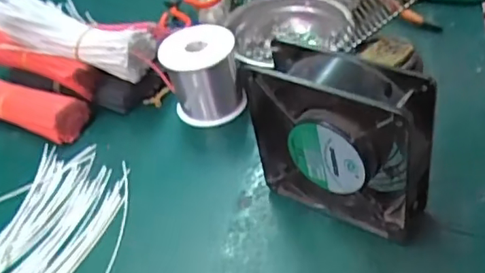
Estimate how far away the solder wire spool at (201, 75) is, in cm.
49.4
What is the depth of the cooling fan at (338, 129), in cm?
37.4
